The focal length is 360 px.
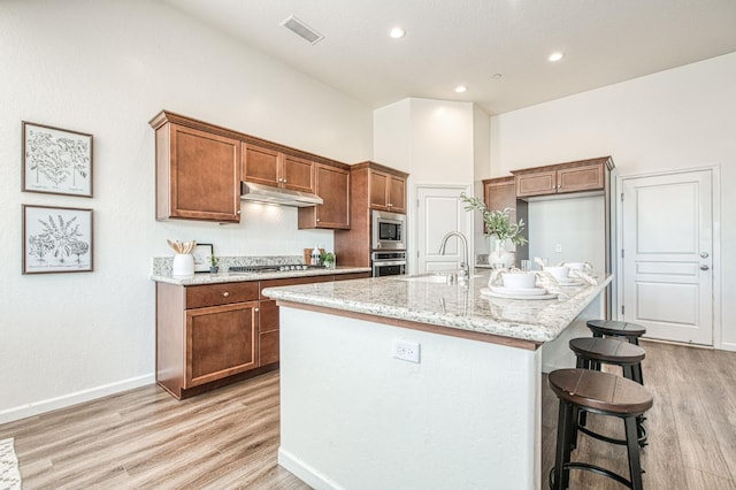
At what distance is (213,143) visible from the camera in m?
3.11

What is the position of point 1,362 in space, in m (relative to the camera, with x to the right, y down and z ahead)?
(-2.41, 0.77, 2.37)

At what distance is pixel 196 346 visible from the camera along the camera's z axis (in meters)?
2.72

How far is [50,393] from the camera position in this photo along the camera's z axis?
2543mm

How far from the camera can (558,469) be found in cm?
142

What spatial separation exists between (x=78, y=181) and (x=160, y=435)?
6.24ft

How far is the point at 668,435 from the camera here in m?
2.14

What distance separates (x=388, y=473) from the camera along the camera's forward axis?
1436 mm

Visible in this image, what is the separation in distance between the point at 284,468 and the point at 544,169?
4518 mm

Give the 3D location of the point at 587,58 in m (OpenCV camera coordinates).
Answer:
(2.46, -2.10, 4.05)

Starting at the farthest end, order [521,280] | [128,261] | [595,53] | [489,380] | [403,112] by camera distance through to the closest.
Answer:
[403,112] > [595,53] > [128,261] > [521,280] > [489,380]

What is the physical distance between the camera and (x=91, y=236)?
2.71 m

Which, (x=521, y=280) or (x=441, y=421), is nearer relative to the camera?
(x=441, y=421)

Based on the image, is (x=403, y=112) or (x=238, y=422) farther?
(x=403, y=112)

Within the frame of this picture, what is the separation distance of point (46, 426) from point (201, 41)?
3312mm

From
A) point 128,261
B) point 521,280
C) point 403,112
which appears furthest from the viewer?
point 403,112

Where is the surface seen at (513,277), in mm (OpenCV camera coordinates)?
(652, 147, 1617)

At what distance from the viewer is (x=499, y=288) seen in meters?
1.71

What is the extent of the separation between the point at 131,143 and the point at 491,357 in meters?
3.17

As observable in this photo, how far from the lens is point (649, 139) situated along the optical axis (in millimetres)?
4465

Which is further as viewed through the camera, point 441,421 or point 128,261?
point 128,261

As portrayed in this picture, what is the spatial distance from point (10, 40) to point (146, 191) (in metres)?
1.22

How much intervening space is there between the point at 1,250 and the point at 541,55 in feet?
16.7
